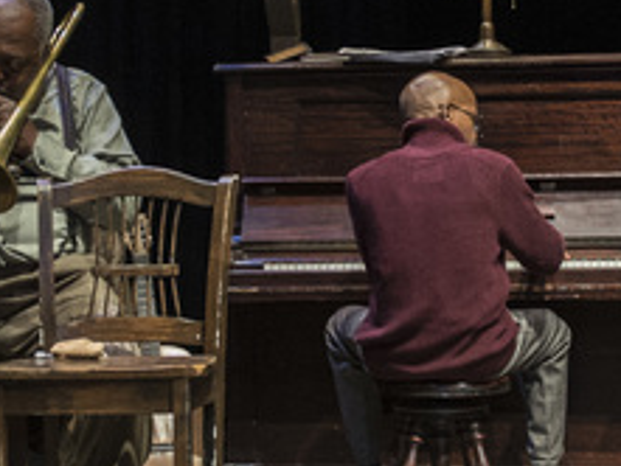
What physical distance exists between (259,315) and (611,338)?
1.18 m

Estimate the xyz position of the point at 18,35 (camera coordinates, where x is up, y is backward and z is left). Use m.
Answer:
(0.51, -4.39, 0.75)

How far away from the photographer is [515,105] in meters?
5.84

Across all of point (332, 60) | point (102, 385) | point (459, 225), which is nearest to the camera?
point (102, 385)

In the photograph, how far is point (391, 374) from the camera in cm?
493

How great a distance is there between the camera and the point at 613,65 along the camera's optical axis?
18.9 feet

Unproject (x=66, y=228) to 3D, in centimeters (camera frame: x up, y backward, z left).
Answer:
(1, -449, 64)

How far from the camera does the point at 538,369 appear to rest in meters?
5.30

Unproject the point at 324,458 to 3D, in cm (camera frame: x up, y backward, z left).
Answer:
(-77, -590, -5)

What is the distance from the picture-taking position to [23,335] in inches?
170

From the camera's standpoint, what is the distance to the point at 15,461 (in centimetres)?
452

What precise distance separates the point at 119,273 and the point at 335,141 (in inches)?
82.6

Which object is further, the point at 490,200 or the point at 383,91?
the point at 383,91

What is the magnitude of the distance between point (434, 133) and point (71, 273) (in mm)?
1244

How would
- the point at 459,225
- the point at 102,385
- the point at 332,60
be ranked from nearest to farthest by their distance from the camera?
the point at 102,385, the point at 459,225, the point at 332,60

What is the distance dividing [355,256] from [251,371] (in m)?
0.58

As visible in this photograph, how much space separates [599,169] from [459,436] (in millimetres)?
1059

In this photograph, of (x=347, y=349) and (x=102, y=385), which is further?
(x=347, y=349)

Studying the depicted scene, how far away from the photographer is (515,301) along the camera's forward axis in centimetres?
543

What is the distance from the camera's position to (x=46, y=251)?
392 centimetres

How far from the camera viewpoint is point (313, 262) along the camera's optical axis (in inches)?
223

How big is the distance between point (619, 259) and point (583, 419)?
59cm
